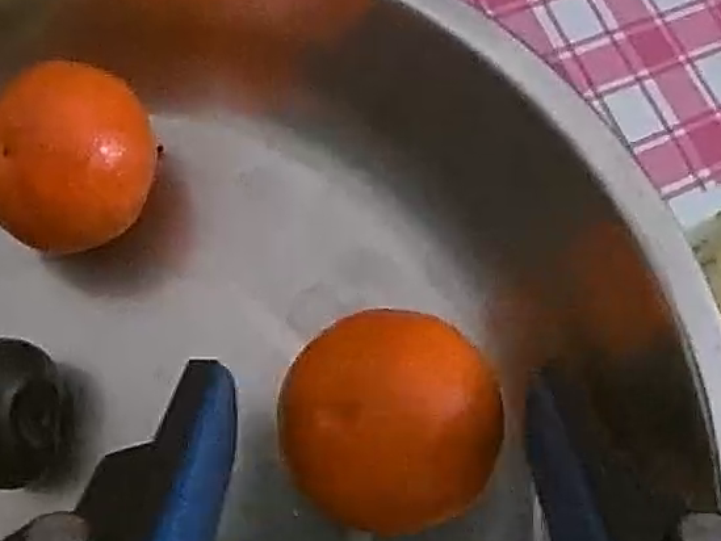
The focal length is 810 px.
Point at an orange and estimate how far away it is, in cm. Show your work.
Position in the image: (389, 409)
Edges: (279, 422), (502, 422)
Span in pixels = 502 - 279 = 223 px
Physical span ≈ 3.4 cm
Depth = focal length · physical span / span in pixels = 810 · 3.4 / 223 = 12.3 cm
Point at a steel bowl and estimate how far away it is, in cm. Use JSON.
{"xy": [360, 142], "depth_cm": 15.7}
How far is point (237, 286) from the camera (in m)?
0.154
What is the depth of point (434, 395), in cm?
11.4
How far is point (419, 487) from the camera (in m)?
0.111
